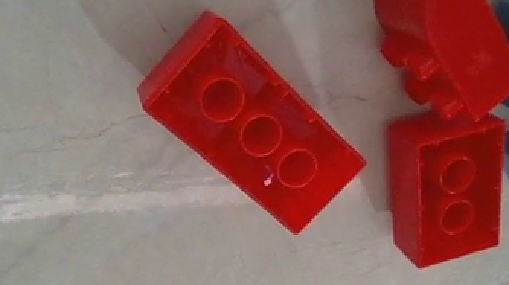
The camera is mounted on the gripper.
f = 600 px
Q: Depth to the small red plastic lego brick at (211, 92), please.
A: about 16.5 centimetres
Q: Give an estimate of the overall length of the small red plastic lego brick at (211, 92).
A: about 6.5 centimetres
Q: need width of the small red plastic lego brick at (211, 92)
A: about 3.0 centimetres
